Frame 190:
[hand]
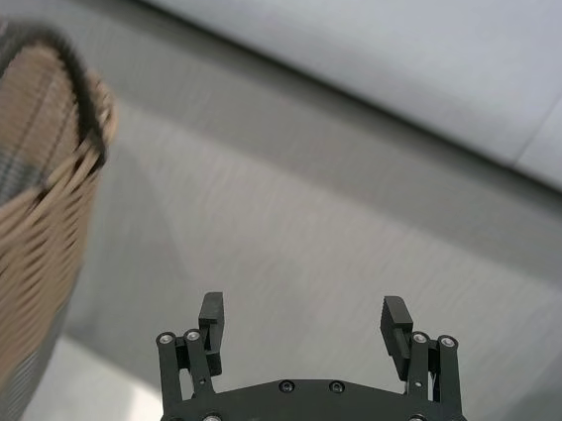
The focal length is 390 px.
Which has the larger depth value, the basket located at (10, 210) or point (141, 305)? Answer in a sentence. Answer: Point (141, 305) is deeper.
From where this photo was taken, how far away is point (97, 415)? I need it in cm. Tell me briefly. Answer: Looks like 41.9 centimeters.
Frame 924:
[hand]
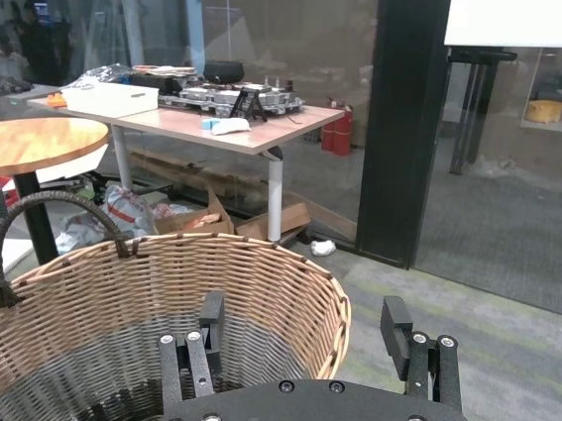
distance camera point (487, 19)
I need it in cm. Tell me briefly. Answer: Approximately 135.2 centimeters.
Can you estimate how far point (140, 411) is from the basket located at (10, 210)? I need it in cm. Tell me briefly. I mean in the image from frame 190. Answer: Looks like 35.2 centimeters.
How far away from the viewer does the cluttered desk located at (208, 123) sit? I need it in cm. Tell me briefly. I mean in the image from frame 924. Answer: Depth: 141.0 centimeters.
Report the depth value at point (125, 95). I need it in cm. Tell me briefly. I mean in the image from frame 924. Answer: Depth: 161.8 centimeters.
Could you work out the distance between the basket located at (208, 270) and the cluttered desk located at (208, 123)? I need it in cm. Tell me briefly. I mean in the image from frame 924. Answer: Around 100.8 centimeters, point to point.
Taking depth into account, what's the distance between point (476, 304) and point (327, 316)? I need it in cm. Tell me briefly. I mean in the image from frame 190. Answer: About 24.0 centimeters apart.
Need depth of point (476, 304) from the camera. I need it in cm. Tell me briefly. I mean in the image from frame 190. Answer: About 63.3 centimeters from the camera.
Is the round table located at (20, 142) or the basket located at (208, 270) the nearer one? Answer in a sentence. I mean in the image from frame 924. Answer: It looks like the basket is nearer.
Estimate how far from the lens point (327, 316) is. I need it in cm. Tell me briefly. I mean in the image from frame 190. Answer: Depth: 65.3 centimeters.
